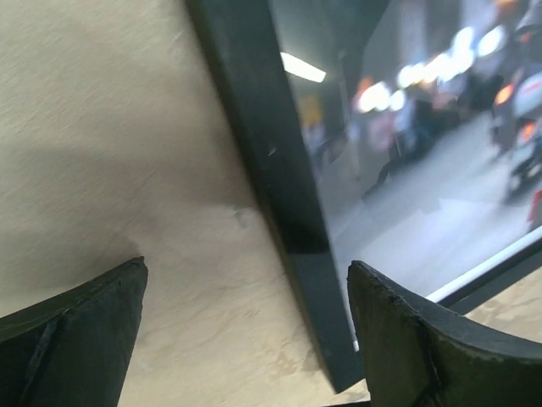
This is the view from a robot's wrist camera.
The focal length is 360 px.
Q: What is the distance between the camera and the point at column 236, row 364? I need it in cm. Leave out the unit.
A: 20.2
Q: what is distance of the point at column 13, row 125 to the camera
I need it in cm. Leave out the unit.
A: 10.8
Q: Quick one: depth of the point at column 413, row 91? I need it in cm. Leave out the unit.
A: 15.1
